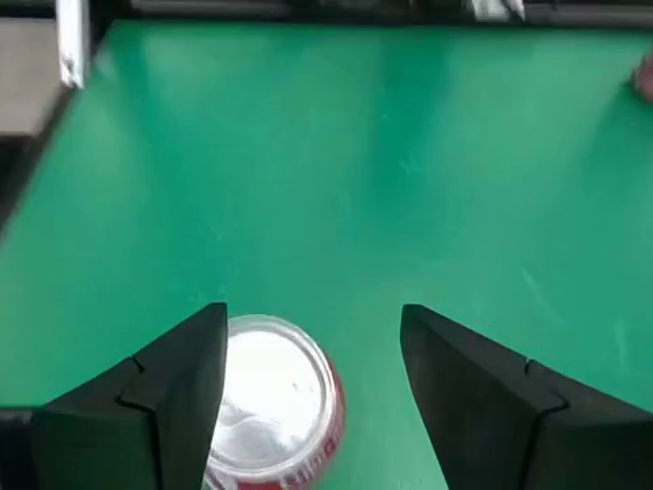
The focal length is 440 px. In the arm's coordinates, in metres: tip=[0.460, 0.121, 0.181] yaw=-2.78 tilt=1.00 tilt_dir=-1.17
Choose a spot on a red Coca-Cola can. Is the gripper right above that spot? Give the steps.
Red Coca-Cola can: pixel (280, 421)
Spot straight below the gripper: (317, 392)
Error right in the image ≈ -0.012 m
Error up in the image ≈ -0.009 m
Image right, in the arm's axes = (cos(yaw), sin(yaw)) = (cos(-2.78), sin(-2.78)) = (-0.935, -0.354)
Image up, in the arm's axes = (-sin(yaw), cos(yaw)) = (0.354, -0.935)
Move = error right × image right + error up × image up = -0.012 × (-0.935, -0.354) + (-0.009) × (0.354, -0.935) = (0.008, 0.013) m
Target = tip + move = (0.460, 0.121) + (0.008, 0.013) = (0.468, 0.134) m
Length of the move = √(0.008² + 0.013²) = 0.015 m
Lined up (within 0.02 m)? 0.015 < 0.02, so yes
